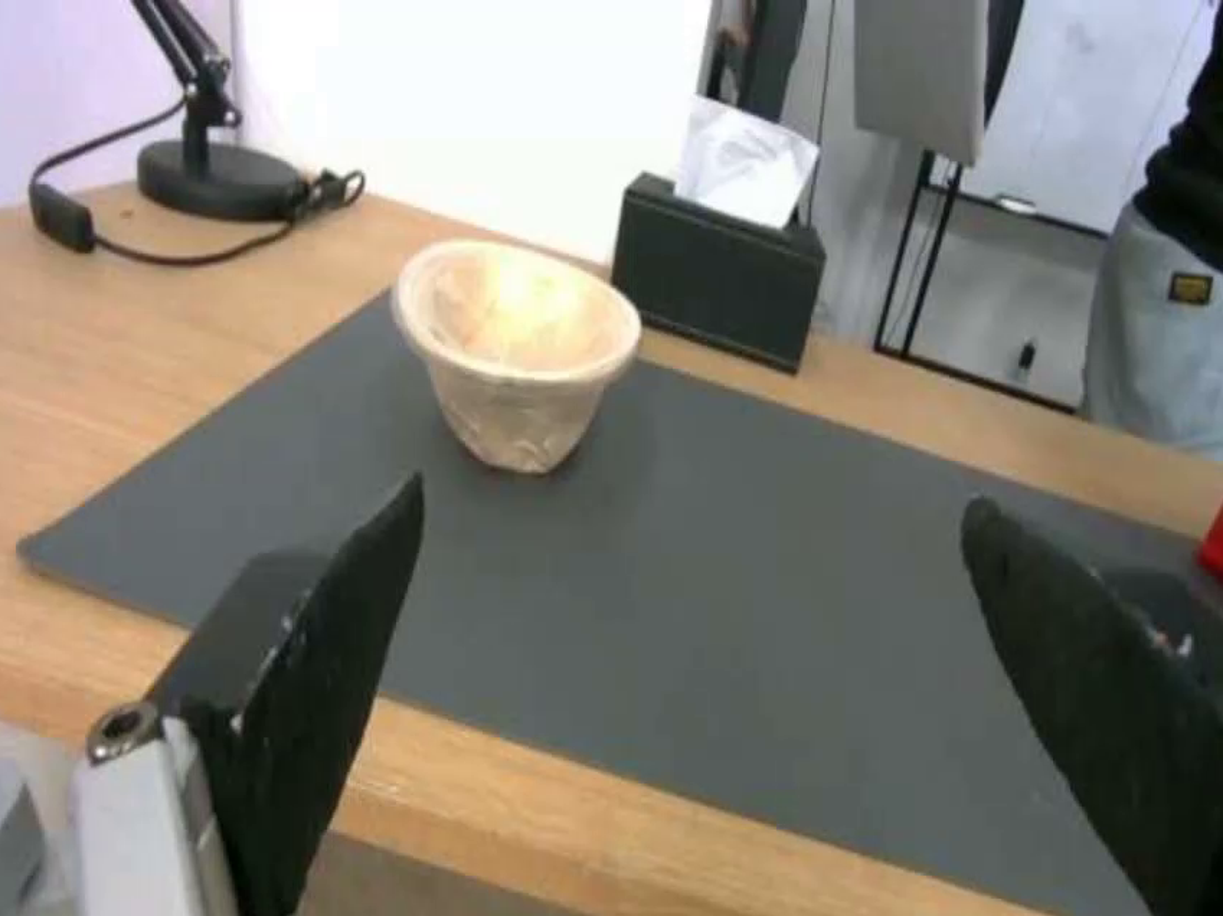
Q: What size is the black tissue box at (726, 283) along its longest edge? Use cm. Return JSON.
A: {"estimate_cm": 19.1}
